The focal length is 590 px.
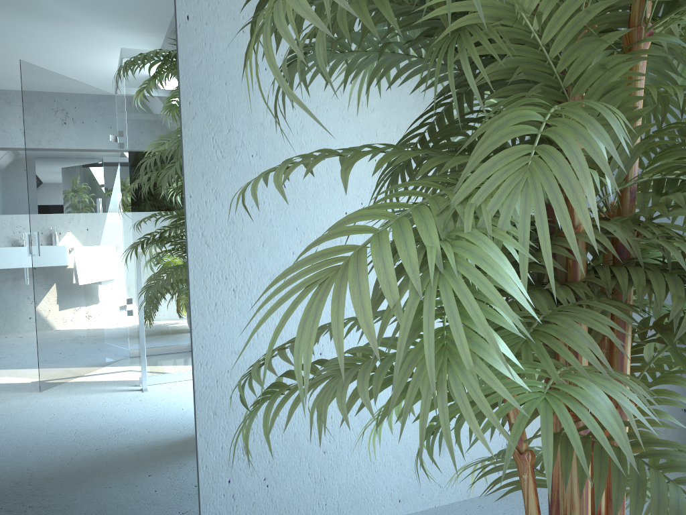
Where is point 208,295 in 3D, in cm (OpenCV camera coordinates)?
(-38, 11, 168)

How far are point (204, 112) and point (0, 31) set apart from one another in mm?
524

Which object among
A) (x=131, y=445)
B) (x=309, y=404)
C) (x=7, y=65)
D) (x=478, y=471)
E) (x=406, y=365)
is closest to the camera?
(x=406, y=365)

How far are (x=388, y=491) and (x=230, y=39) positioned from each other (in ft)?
4.82

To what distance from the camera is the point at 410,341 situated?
525 millimetres

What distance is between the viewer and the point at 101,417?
159 centimetres

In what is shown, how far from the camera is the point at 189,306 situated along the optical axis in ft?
5.49

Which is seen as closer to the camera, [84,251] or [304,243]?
[84,251]

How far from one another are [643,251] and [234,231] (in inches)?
43.1

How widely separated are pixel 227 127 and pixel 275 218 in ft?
0.96

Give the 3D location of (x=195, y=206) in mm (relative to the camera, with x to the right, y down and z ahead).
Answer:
(-412, -143, 1659)

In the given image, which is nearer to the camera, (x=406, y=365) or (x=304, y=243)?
(x=406, y=365)

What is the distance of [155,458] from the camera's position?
1.65 m

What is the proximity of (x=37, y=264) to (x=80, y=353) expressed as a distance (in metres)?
0.26

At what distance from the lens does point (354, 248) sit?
555mm

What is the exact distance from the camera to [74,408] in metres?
1.57

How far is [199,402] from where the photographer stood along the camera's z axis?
1.68 meters

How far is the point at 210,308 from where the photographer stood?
168cm

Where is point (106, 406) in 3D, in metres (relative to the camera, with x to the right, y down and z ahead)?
(-0.64, 0.40, 1.60)

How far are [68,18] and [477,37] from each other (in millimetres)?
1291

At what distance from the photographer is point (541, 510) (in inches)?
76.6

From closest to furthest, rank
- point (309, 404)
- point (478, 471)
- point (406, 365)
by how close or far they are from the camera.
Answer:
point (406, 365)
point (309, 404)
point (478, 471)

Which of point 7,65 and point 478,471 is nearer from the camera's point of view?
point 7,65
